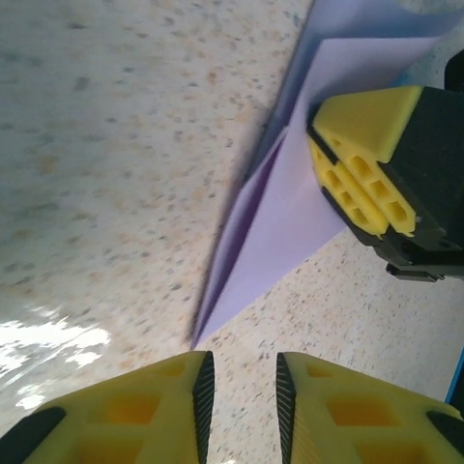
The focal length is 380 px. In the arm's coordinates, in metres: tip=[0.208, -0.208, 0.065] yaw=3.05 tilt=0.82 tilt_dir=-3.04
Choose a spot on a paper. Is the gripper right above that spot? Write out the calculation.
Paper: at (281, 217)
Spot straight below the gripper: (127, 293)
Error right in the image ~ 0.082 m
Error up in the image ~ 0.010 m
Image right, in the arm's axes = (cos(yaw), sin(yaw)) = (cos(3.05), sin(3.05)) = (-0.996, 0.091)
Image up, in the arm's axes = (-sin(yaw), cos(yaw)) = (-0.091, -0.996)
Move = error right * image right + error up * image up = 0.082 * (-0.996, 0.091) + 0.010 * (-0.091, -0.996) = (-0.083, -0.002) m
New position = tip + move = (0.208, -0.208) + (-0.083, -0.002) = (0.125, -0.210) m
Distance to move = sqrt((-0.083)**2 + (-0.002)**2) = 0.083 m
Lined up (within 0.02 m)? 0.083 >= 0.02, so no
